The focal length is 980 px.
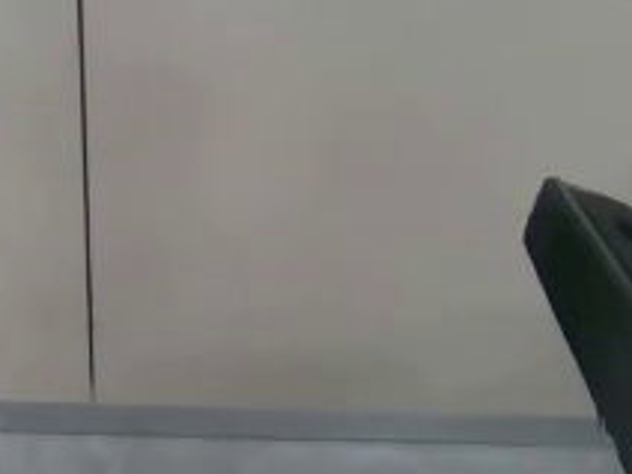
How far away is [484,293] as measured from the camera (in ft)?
1.99

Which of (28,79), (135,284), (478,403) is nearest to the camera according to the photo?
(28,79)

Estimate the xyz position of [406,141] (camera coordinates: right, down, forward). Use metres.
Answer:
(0.044, -0.049, 0.527)

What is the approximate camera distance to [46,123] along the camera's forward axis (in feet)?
1.60

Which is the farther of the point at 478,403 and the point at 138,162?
the point at 478,403

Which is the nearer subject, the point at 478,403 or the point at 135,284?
the point at 135,284

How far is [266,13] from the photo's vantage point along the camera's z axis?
46.8 cm

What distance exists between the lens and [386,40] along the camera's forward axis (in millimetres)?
488

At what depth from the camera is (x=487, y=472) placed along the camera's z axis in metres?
0.83

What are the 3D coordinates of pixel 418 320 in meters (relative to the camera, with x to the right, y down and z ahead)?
(0.059, 0.051, 0.622)

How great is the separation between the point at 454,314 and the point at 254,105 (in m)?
0.20

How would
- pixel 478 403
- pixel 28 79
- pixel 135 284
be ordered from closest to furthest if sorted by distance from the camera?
pixel 28 79 < pixel 135 284 < pixel 478 403

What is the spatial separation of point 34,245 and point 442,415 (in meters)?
0.33

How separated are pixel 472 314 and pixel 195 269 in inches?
6.92

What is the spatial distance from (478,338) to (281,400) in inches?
5.32

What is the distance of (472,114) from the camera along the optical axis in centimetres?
52.2

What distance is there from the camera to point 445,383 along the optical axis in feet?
2.22

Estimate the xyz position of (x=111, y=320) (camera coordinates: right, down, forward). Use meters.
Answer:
(-0.124, 0.051, 0.581)

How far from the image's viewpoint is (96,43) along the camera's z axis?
1.521ft

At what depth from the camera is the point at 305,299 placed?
591mm

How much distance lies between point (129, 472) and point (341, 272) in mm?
299

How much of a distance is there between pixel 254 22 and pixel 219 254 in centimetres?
14.5

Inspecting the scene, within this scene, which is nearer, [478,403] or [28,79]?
[28,79]
